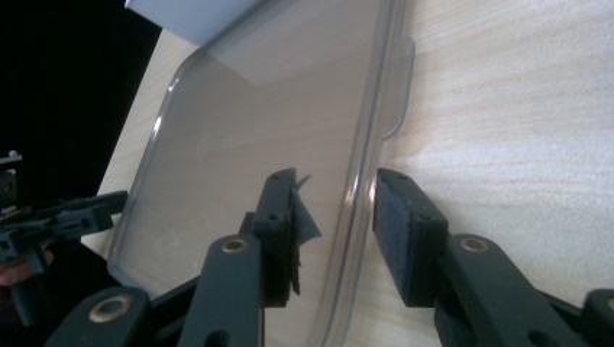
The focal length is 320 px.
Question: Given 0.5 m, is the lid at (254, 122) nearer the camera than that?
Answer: Yes.

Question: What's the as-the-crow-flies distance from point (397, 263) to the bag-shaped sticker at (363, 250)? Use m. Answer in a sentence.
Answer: I can't see the bag-shaped sticker here.

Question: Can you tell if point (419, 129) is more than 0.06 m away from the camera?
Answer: Yes.

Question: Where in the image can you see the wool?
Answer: No wool in view, so I can't say.

